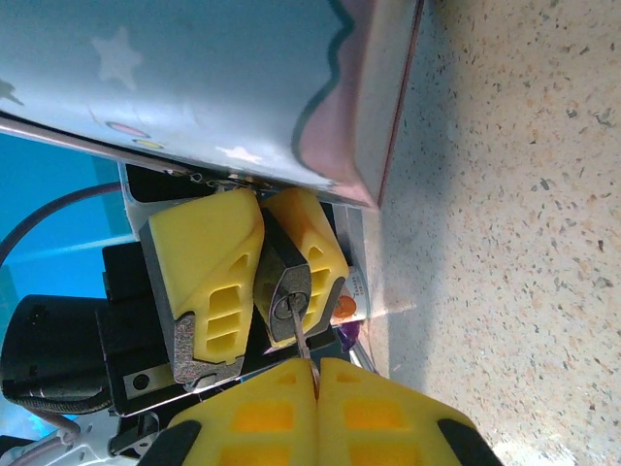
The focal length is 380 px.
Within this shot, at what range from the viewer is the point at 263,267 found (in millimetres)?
114

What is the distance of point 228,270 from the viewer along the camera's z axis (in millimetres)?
107

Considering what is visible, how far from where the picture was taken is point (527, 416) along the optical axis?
6.83 inches

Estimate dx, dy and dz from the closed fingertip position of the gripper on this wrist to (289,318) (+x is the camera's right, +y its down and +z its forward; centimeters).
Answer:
(-0.9, -0.8, 3.1)

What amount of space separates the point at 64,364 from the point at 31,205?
627 millimetres

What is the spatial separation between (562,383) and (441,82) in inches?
5.93

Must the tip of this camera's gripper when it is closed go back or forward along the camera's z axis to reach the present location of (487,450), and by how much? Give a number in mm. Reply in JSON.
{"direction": "back", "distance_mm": 38}

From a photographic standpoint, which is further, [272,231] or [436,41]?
[436,41]

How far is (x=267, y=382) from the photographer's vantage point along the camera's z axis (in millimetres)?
76

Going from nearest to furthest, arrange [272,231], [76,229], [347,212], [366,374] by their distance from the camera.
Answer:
[366,374] < [272,231] < [347,212] < [76,229]

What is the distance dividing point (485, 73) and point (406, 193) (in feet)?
0.424

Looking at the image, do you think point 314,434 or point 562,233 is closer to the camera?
point 314,434

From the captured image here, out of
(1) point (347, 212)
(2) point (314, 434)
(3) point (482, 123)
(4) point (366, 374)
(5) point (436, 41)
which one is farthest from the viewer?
(1) point (347, 212)

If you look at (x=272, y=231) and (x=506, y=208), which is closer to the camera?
(x=272, y=231)

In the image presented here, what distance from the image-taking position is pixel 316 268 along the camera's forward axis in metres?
0.122

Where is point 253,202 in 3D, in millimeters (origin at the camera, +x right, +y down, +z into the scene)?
(-17, -10, 109)

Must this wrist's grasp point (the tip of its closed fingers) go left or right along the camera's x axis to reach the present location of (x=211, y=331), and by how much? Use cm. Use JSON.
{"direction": "left", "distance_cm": 3.3}

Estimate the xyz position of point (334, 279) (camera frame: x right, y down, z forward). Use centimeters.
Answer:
(0.8, 1.4, 13.0)

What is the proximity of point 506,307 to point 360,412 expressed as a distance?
0.132 meters

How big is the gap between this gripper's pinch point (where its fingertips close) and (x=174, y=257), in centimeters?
5.3

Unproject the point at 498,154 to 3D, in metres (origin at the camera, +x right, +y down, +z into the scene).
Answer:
(0.079, -0.035, 0.160)

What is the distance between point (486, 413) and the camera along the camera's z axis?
214mm

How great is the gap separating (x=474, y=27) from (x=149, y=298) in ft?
0.584

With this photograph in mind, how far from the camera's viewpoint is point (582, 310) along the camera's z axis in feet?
0.421

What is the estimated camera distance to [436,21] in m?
0.191

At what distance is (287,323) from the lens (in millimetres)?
127

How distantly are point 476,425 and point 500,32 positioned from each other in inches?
8.38
